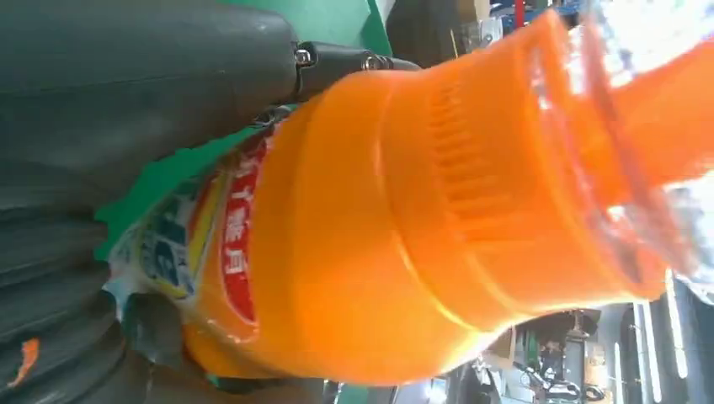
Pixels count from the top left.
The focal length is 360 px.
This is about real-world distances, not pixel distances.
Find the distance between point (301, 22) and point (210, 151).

Around 26.2 cm

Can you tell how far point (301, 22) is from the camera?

Around 50.5 cm

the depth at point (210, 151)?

Around 35.6 cm

